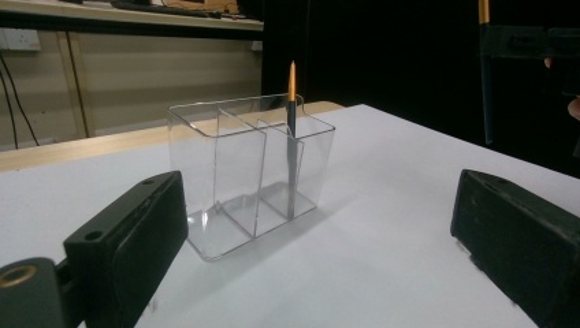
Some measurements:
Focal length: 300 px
Which is nearest the camera out of point <104, 149> and point <353, 313>?
Point <353, 313>
How far away from the viewer does point <225, 209> sit? No need to be exact.
Around 20 cm
How far would I have to move to get from point <104, 149> to point <8, 107> in a straight line? No need to be exact.
Around 108 cm
